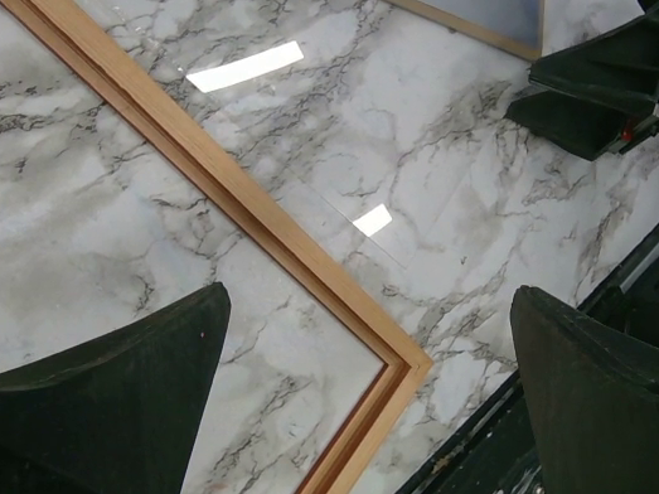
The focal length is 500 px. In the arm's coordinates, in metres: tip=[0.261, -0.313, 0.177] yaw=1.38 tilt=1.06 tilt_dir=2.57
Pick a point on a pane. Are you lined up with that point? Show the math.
Pane: pixel (102, 237)
Spot straight below the gripper: (229, 288)
Gap right in the image ≈ -0.064 m
Gap up in the image ≈ 0.027 m
Image right, in the arm's axes = (cos(yaw), sin(yaw)) = (cos(1.38), sin(1.38)) = (0.190, 0.982)
Image up, in the arm's axes = (-sin(yaw), cos(yaw)) = (-0.982, 0.190)
Move = gap right · image right + gap up · image up = -0.064 · (0.190, 0.982) + 0.027 · (-0.982, 0.190) = (-0.039, -0.058) m
Goal = tip + move = (0.261, -0.313) + (-0.039, -0.058) = (0.222, -0.371) m
Length of the move = √((-0.039)² + (-0.058)²) = 0.070 m
Lined up (within 0.02 m)? 0.070 ≥ 0.02, so no
